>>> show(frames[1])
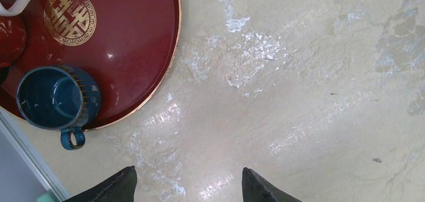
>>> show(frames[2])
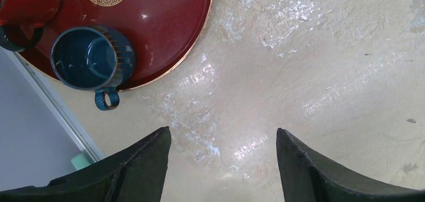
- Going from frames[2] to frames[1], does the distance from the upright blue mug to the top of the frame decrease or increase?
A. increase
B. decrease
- A
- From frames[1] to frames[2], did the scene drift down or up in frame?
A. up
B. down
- A
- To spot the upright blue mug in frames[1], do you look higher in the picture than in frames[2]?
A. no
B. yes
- A
